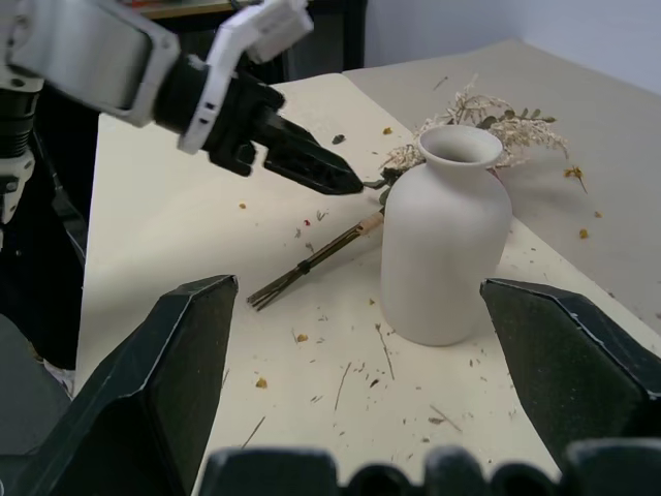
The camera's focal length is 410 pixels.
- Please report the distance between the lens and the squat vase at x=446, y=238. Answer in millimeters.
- 228 millimeters
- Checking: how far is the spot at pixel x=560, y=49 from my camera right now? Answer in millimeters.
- 730 millimeters
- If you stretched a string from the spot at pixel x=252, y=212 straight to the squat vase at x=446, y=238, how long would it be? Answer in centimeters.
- 23.7 centimeters
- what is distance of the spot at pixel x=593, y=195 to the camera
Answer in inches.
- 16.6 inches
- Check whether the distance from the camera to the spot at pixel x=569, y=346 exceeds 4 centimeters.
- Yes
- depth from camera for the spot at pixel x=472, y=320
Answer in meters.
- 0.279 meters
